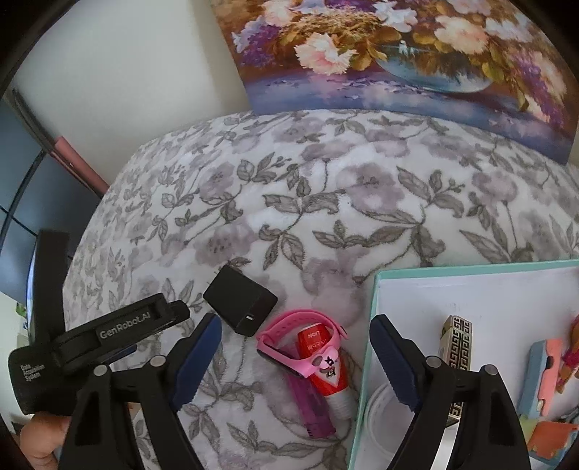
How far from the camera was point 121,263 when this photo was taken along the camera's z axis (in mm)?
295

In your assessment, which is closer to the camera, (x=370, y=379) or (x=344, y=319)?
(x=370, y=379)

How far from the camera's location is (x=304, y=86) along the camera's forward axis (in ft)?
0.910

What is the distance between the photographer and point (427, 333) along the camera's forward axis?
14.0cm

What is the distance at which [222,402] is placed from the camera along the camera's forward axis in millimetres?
162

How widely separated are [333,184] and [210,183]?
18.0cm

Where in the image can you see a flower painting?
(398, 54)

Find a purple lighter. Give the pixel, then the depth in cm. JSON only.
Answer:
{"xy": [311, 412], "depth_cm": 13.5}

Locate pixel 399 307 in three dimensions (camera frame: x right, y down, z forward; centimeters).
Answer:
(8.2, 4.1, 15.6)

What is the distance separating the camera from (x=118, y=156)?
2.342 ft

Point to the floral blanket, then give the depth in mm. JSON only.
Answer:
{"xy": [325, 202], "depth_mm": 220}

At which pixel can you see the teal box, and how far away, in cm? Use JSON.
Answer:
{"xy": [470, 269], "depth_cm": 12.6}

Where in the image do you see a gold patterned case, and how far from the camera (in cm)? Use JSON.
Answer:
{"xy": [457, 343], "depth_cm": 10.6}

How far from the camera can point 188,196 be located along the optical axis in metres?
0.303

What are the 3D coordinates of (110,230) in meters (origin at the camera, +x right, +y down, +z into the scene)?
(-0.403, -0.054, 0.365)

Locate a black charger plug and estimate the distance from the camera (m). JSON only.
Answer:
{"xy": [240, 303], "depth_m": 0.168}

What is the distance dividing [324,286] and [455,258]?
0.392ft

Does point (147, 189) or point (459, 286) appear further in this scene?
point (147, 189)

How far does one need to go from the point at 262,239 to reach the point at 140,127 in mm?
712

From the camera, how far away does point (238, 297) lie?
0.172 m

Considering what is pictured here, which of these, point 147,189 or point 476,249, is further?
point 147,189

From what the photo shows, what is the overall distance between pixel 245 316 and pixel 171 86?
0.591 m

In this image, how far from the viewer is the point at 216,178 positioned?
298mm
